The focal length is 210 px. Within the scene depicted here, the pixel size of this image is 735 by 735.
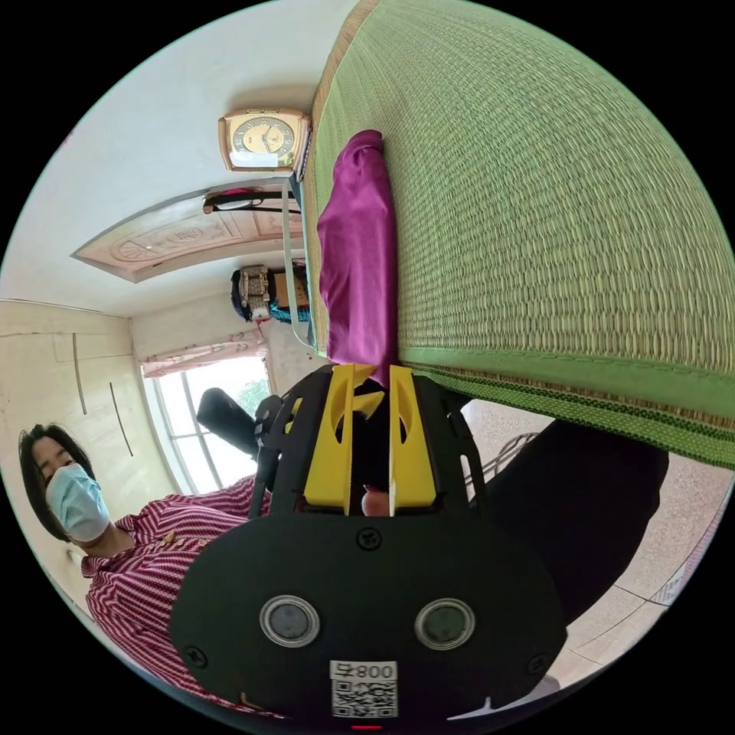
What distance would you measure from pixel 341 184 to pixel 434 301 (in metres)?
0.216

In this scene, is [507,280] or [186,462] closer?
[507,280]

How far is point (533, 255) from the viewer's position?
63mm

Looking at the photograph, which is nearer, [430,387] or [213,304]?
[430,387]

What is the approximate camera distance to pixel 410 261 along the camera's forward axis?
151 mm

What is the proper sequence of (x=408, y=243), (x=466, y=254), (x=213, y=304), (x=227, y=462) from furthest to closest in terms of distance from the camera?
(x=227, y=462) → (x=213, y=304) → (x=408, y=243) → (x=466, y=254)

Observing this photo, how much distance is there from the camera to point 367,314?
0.223 metres

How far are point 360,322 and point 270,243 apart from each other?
152.0 cm

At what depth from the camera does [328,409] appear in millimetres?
89

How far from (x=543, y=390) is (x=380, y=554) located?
0.083 metres

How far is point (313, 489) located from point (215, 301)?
2.482 meters

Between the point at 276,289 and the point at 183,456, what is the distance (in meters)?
2.518

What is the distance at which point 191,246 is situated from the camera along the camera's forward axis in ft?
3.209

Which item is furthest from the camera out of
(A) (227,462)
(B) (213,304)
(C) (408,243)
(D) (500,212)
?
(A) (227,462)

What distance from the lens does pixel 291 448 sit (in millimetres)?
73

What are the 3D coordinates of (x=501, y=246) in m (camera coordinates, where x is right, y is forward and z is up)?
(0.062, 0.076, 0.059)

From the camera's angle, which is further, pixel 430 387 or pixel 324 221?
pixel 324 221

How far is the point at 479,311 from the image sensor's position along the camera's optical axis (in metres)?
0.097

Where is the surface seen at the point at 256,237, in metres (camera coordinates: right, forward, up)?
(-0.744, 1.184, 0.931)

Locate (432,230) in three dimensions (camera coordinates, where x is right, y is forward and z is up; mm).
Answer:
(44, 121, 96)

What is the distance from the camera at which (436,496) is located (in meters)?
0.061

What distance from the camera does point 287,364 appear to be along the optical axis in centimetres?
220.3

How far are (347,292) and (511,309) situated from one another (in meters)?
0.234
